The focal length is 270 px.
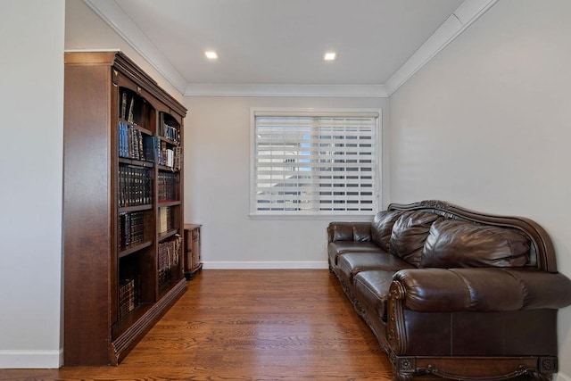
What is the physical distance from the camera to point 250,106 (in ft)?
13.0

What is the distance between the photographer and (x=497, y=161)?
6.54 feet

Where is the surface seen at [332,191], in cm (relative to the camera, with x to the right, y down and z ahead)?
(70, 1, 400)

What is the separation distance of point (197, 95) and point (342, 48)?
2.15m

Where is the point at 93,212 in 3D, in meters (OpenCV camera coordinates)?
(-1.28, 0.15, 1.79)

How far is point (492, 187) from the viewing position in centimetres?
203

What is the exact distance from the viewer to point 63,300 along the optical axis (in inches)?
70.0

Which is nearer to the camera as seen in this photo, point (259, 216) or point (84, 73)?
point (84, 73)

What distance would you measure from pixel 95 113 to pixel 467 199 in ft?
9.63

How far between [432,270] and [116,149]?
2.16 metres

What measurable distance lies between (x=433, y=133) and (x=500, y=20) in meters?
1.09

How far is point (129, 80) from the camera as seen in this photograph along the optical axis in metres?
2.00

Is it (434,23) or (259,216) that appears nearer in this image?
(434,23)

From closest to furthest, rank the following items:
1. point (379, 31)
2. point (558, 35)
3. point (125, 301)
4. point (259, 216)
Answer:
point (558, 35)
point (125, 301)
point (379, 31)
point (259, 216)

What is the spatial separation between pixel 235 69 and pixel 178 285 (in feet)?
8.77

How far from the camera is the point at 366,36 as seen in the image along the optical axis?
270cm

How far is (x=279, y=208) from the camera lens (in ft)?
13.1

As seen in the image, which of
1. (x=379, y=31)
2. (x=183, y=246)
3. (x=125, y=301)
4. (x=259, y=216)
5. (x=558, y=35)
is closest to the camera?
(x=558, y=35)

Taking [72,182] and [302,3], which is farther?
[302,3]

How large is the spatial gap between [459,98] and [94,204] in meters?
3.05

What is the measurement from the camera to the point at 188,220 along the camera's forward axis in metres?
3.94

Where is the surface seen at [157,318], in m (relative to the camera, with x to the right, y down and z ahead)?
(-1.13, 1.12, 2.37)

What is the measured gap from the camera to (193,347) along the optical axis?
2.01 meters
